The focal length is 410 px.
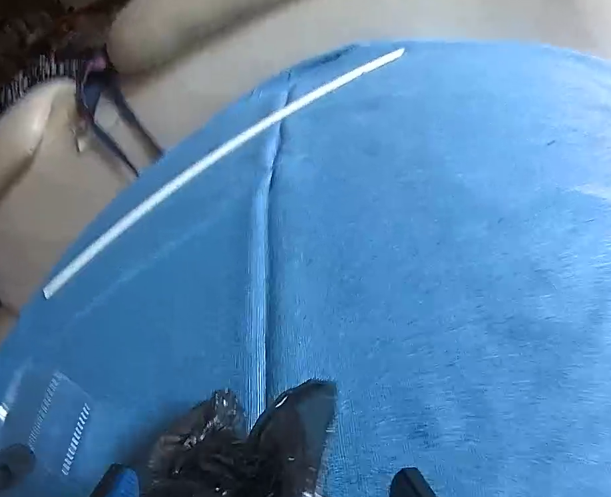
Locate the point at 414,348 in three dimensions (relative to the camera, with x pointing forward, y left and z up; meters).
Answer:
(0.193, -0.054, -0.047)

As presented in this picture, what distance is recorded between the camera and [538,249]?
0.670 ft

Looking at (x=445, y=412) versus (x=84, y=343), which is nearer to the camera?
(x=445, y=412)

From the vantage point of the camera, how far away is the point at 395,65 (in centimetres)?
48.5

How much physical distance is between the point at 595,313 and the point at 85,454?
1.073 ft

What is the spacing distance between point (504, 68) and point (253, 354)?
0.40m

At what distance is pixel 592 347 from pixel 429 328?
0.277ft

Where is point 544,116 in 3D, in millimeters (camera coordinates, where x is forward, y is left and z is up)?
(293, -201, 125)

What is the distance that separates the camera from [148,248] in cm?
39.9

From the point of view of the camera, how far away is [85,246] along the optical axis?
1.657 feet

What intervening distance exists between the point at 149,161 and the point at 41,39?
336.7cm

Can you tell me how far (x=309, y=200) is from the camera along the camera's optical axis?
1.075ft

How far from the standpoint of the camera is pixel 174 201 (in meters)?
0.45

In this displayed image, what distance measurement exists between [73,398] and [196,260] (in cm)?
15.7

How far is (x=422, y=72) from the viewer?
438mm

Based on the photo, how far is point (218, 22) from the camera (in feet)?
1.78

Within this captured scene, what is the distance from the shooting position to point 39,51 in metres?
2.82

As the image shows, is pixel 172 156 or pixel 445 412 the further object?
pixel 172 156

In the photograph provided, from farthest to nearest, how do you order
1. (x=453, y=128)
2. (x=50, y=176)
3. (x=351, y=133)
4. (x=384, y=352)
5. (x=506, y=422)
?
(x=50, y=176) > (x=351, y=133) > (x=453, y=128) > (x=384, y=352) > (x=506, y=422)

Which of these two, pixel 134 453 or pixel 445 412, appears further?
pixel 134 453

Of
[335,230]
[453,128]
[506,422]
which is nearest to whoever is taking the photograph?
[506,422]

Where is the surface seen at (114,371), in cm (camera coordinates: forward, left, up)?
(28.0, 14.7, -9.0)

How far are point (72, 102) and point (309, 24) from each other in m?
0.48
